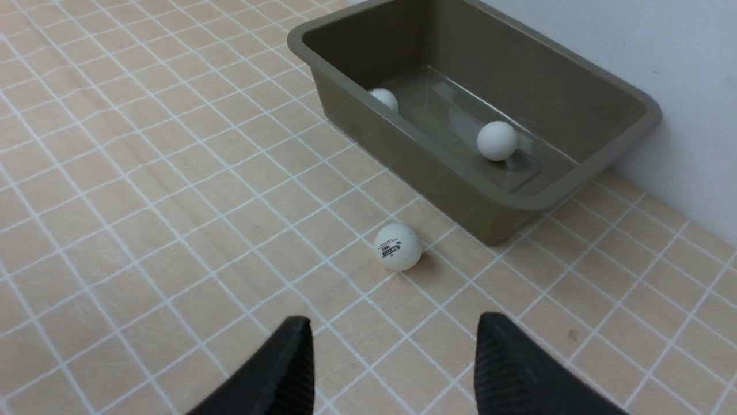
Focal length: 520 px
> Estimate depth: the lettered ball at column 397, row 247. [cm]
42.1
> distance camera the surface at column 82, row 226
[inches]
17.8
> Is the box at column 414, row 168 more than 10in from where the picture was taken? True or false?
True.
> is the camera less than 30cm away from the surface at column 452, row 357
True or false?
False.
